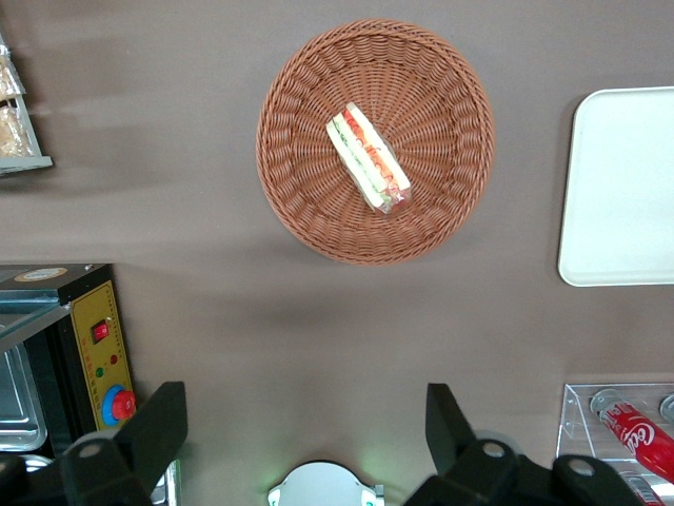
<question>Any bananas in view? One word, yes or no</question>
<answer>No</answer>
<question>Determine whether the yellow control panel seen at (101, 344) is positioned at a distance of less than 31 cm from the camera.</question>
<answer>No</answer>
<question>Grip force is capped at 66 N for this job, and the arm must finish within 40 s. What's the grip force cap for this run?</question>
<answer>The grip force cap is 66 N.</answer>
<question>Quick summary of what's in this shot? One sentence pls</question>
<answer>It's a top-down view of a grey surface with a round wicker basket, packaged food, drinks, a white tray and a black and yellow appliance, with black gripper parts along the bottom edge.</answer>
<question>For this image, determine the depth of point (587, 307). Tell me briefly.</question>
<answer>Depth: 60.6 cm.</answer>
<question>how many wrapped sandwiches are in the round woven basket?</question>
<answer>There is one wrapped sandwich in the basket.</answer>
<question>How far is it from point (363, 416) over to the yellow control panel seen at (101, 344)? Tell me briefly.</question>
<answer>41.5 cm or so.</answer>
